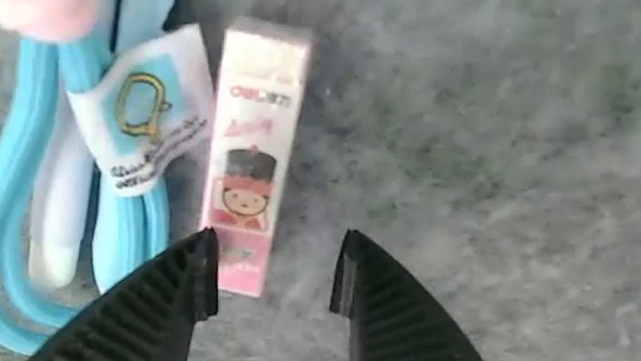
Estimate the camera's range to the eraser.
roughly 0.11 m
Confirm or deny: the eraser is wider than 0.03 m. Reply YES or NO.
NO
